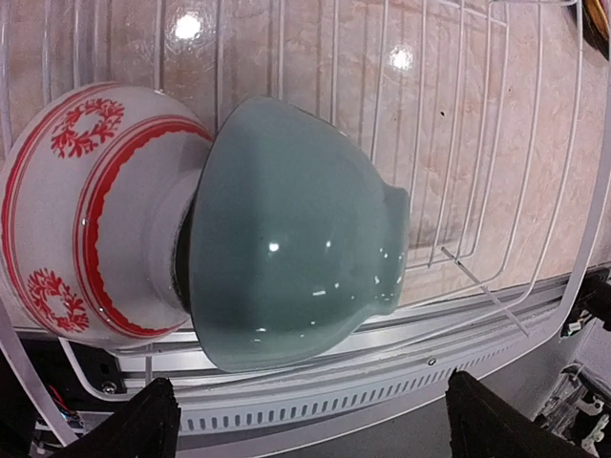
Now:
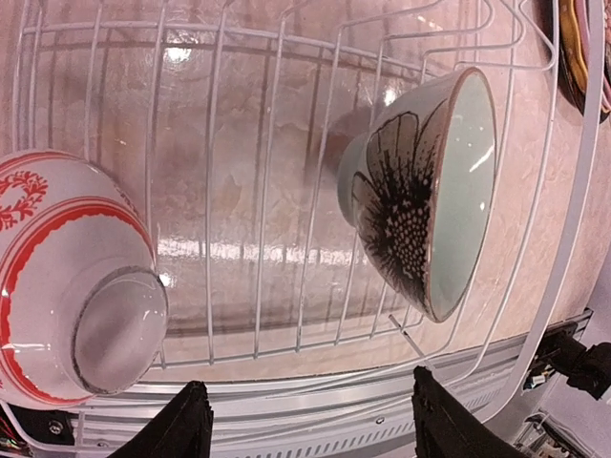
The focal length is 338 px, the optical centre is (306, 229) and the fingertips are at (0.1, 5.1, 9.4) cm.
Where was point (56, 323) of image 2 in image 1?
[151, 241]
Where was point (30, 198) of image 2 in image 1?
[108, 121]
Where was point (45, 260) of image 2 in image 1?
[133, 177]
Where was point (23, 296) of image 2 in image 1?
[111, 218]
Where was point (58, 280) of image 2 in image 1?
[149, 195]
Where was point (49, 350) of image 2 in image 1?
[140, 274]
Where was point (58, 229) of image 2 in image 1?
[143, 146]
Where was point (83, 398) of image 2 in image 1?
[171, 327]
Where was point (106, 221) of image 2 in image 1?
[188, 137]
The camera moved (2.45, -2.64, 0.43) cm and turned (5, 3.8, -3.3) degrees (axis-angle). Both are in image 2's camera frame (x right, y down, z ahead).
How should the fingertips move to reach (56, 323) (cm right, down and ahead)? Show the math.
In image 1: (151, 241)
Lens distortion: too large to triangulate
Depth by eye ≈ 8.1 cm
Right of the camera ≈ -7.6 cm
Down from the camera ≈ 2.9 cm
From the fingertips = (right, down, depth) − fingertips = (-7.6, 2.9, 8.1) − (0.1, 5.1, 9.4) = (-7.7, -2.2, -1.3) cm
Between the fingers? no
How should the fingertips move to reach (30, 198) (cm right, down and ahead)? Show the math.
In image 1: (108, 121)
Lens distortion: too large to triangulate
Depth by eye ≈ 8.5 cm
Right of the camera ≈ -9.1 cm
Down from the camera ≈ -1.0 cm
From the fingertips = (right, down, depth) − fingertips = (-9.1, -1.0, 8.5) − (0.1, 5.1, 9.4) = (-9.2, -6.1, -0.9) cm
Between the fingers? no
